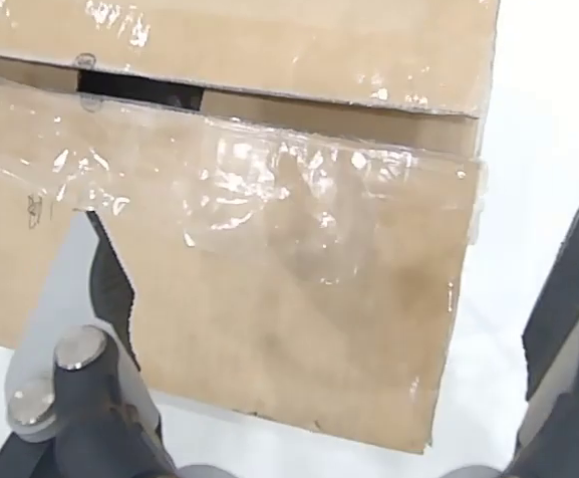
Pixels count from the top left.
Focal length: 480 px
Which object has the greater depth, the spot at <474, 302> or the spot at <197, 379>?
the spot at <474, 302>
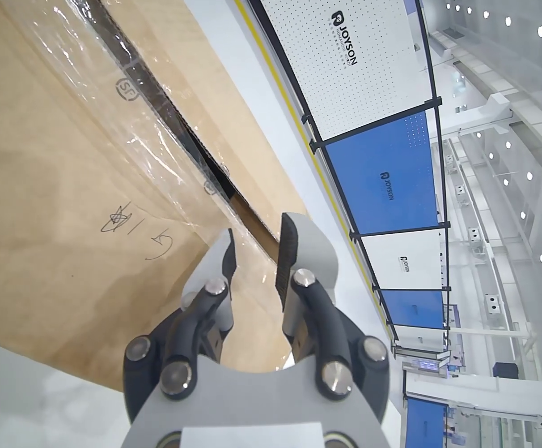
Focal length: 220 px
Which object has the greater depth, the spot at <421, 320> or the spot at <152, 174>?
the spot at <421, 320>
